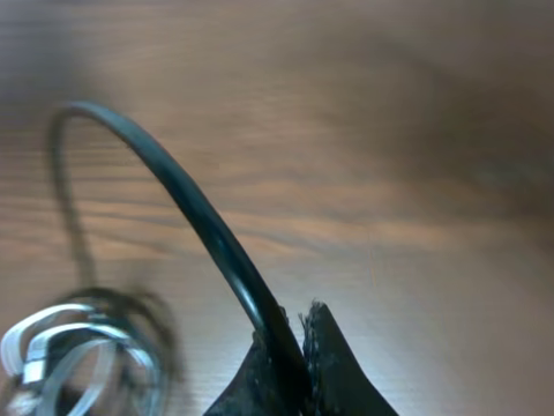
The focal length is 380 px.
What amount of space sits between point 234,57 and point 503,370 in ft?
0.899

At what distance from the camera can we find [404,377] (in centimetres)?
22.3

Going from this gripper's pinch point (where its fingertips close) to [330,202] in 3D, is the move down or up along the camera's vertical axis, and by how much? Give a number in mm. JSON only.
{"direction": "up", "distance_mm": 38}

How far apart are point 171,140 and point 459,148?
0.205 metres

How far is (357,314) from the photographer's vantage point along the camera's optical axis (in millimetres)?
236

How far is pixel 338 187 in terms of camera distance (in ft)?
0.820

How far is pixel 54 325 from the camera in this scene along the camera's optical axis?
11.54 inches

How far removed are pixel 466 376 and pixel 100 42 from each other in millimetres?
368

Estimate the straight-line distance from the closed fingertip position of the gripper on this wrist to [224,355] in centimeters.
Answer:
17.7

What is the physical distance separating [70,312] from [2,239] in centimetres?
9.2

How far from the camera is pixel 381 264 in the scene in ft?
0.774

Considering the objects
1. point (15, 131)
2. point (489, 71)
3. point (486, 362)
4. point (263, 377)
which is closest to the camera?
point (263, 377)

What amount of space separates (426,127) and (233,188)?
137mm

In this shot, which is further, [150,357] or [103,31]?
[103,31]

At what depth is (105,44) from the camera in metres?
0.318

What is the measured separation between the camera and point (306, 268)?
248 millimetres

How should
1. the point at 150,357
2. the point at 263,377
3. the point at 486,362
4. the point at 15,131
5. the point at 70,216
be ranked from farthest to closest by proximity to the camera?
the point at 15,131
the point at 70,216
the point at 150,357
the point at 486,362
the point at 263,377

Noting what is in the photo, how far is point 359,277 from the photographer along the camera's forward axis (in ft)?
0.782

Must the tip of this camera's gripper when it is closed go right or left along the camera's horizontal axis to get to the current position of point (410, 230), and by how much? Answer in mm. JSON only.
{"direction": "right", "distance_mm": 81}

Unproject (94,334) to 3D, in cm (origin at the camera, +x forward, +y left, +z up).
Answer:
(27.5, 13.2, -9.2)

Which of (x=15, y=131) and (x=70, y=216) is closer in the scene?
(x=70, y=216)

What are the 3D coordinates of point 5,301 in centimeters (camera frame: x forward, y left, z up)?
(30.8, 21.9, -7.5)

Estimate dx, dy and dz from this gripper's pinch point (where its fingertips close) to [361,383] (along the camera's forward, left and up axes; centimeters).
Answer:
(-3.7, -1.0, 0.7)

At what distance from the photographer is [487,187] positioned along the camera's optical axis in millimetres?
226

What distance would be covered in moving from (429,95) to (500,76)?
0.044m

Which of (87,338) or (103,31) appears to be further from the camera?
(103,31)

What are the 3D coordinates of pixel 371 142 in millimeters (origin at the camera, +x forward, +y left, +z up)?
(248, -63, 44)
